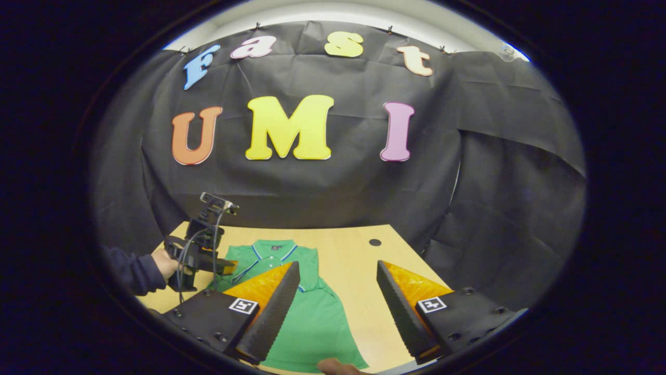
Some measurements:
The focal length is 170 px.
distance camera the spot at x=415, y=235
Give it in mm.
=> It's about 864 millimeters away.
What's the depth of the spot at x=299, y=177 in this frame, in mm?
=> Roughly 672 millimeters.
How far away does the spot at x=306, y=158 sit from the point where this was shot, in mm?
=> Roughly 659 millimeters from the viewpoint.
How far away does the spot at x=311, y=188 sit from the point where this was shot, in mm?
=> The depth is 694 millimeters.
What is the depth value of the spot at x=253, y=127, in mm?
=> Somewhere near 589 millimeters.
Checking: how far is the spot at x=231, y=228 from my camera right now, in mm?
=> Around 666 millimeters.
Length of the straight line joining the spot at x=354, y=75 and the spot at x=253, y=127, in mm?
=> It comes to 525 millimeters.
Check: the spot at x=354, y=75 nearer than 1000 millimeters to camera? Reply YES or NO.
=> YES
